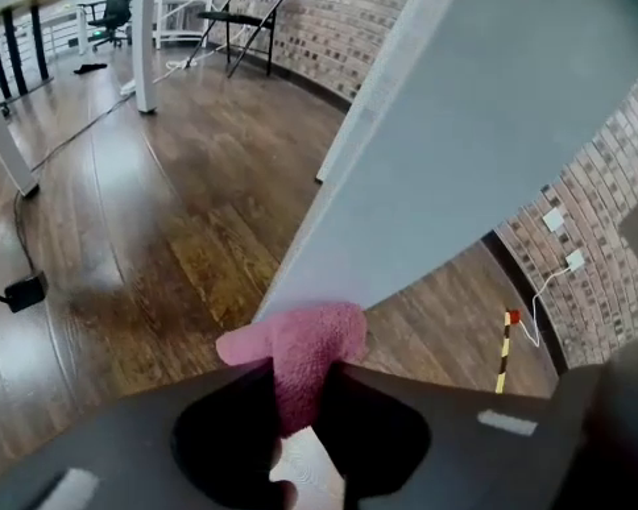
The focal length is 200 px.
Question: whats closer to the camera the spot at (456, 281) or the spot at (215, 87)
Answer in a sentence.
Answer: The spot at (456, 281) sits closer.

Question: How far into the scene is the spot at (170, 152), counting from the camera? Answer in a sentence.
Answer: It's about 43.3 cm away.

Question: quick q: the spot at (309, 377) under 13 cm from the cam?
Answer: yes

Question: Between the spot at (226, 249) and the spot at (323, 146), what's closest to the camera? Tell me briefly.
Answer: The spot at (226, 249), it seems.

